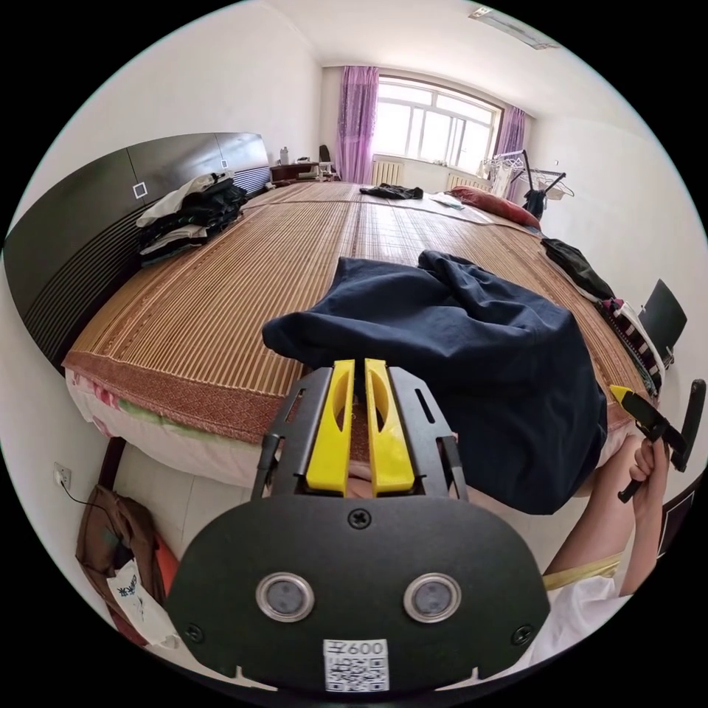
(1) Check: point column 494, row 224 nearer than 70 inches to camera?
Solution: Yes.
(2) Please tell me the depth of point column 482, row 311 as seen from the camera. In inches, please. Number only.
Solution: 12.8
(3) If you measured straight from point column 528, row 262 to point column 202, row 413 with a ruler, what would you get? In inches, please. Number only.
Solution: 46.2
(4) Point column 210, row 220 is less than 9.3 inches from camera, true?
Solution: No.
